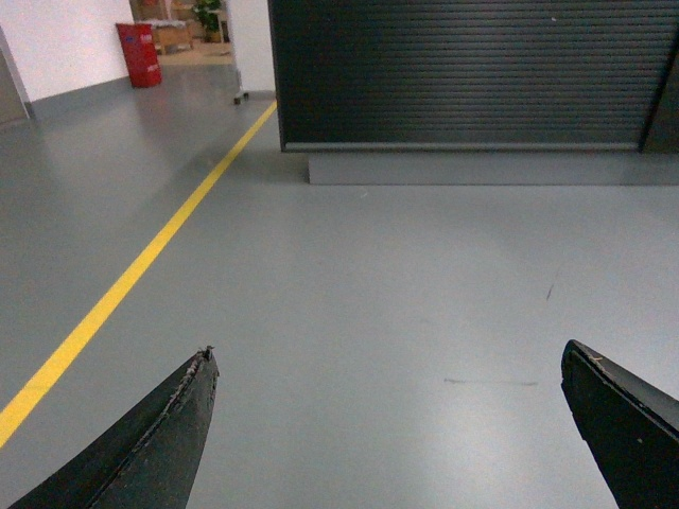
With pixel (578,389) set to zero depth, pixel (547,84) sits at 1.39 metres.
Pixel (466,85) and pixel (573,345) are 1.59 metres apart.
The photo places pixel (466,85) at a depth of 1.50 metres.
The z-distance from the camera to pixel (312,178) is 1.75 metres.
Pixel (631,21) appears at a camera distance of 1.37 metres.
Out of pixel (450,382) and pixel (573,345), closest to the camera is pixel (573,345).
